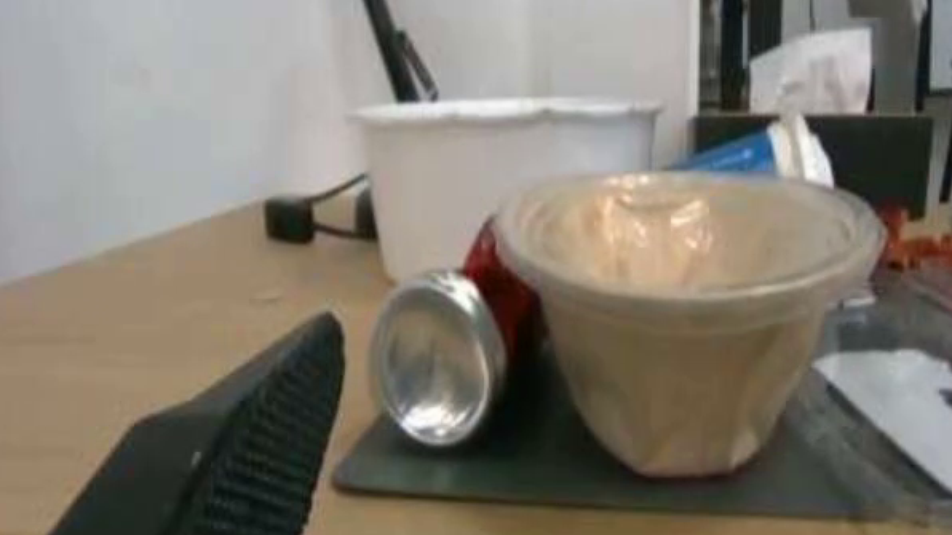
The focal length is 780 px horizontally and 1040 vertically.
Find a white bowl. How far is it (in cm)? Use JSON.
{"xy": [448, 160], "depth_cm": 46.4}
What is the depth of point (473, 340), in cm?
27.6
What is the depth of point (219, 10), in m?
0.885
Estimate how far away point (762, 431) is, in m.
0.273
